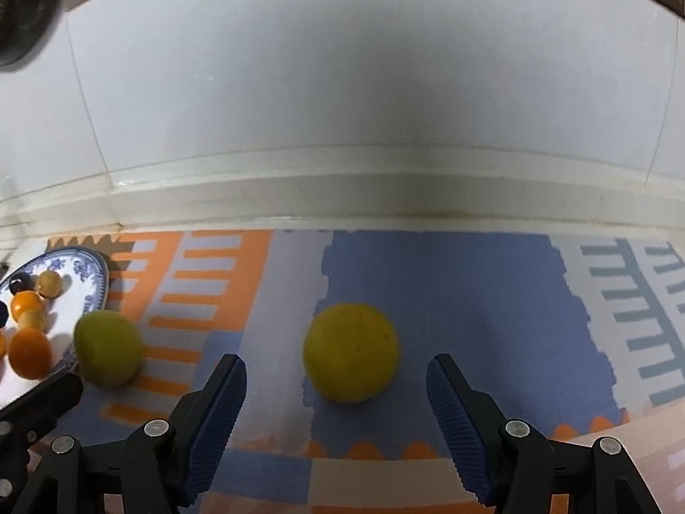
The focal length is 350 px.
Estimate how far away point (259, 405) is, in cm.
17.5
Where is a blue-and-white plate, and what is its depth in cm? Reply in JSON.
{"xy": [83, 268], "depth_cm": 26.2}
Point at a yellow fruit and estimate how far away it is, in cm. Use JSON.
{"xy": [351, 349], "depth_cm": 15.3}
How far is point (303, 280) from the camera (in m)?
0.247
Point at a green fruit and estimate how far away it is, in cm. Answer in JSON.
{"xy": [107, 339], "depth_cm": 16.5}
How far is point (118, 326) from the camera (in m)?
0.174
